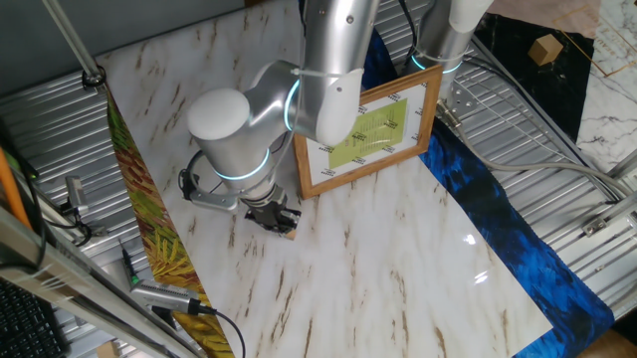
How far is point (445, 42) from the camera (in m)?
0.99
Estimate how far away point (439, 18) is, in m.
0.95
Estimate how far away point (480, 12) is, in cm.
93.4
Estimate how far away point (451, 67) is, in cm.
106.7
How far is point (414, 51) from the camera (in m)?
1.08
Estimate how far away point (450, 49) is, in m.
1.01
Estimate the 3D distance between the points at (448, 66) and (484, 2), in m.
0.18
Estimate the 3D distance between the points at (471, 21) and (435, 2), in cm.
8.4
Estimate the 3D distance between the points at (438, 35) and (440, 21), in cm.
3.4
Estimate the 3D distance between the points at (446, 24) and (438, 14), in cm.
2.6
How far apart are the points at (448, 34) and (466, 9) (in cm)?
8.0
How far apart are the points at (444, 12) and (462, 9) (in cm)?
4.6
